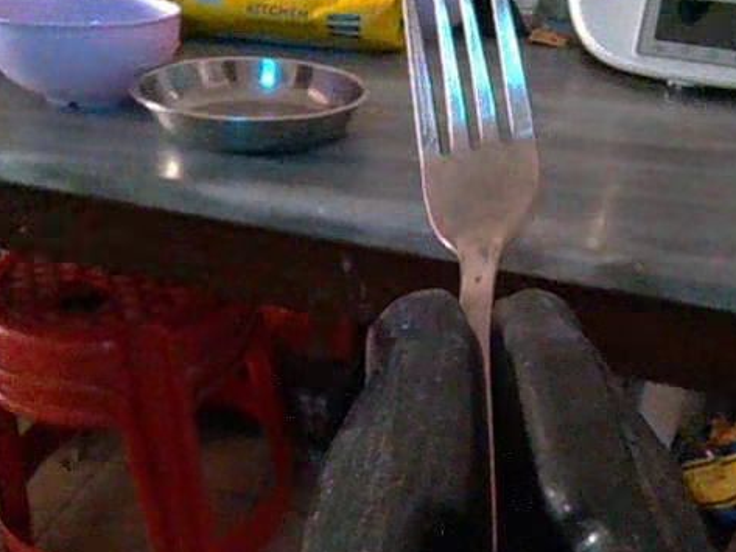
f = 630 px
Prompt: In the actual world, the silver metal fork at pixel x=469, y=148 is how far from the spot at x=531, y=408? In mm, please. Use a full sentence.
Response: The distance of the silver metal fork at pixel x=469, y=148 from the spot at x=531, y=408 is about 69 millimetres.

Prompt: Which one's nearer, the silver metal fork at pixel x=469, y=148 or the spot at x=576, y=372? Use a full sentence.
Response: Checking the silver metal fork at pixel x=469, y=148 against the spot at x=576, y=372, the one with less depth is the spot at x=576, y=372.

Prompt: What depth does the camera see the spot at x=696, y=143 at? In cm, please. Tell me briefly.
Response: The spot at x=696, y=143 sits 46.2 centimetres from the camera.

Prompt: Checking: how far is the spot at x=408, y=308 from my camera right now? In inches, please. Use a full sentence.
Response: The camera sees the spot at x=408, y=308 at a depth of 3.4 inches.

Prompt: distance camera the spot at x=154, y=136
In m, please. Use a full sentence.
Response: From the lens, the spot at x=154, y=136 is about 0.425 metres away.

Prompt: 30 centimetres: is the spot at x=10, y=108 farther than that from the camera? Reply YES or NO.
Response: YES

